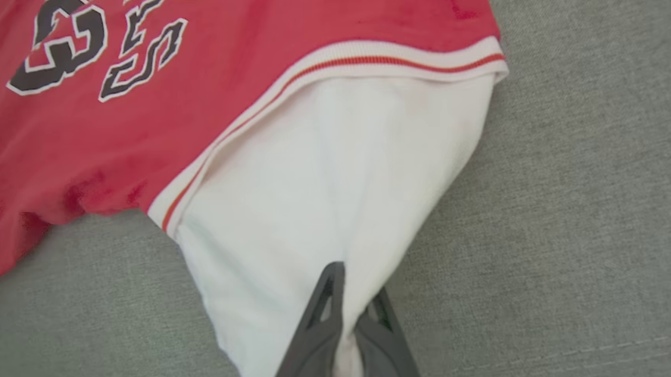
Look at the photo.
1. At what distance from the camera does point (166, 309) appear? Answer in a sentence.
Point (166, 309) is at a depth of 0.190 m.
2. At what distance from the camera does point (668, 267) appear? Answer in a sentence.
Point (668, 267) is at a depth of 0.114 m.
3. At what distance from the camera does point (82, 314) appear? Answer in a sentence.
Point (82, 314) is at a depth of 0.212 m.
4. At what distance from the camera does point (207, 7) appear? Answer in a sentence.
Point (207, 7) is at a depth of 0.190 m.
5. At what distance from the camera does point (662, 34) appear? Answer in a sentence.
Point (662, 34) is at a depth of 0.123 m.
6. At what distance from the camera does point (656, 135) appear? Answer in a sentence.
Point (656, 135) is at a depth of 0.118 m.
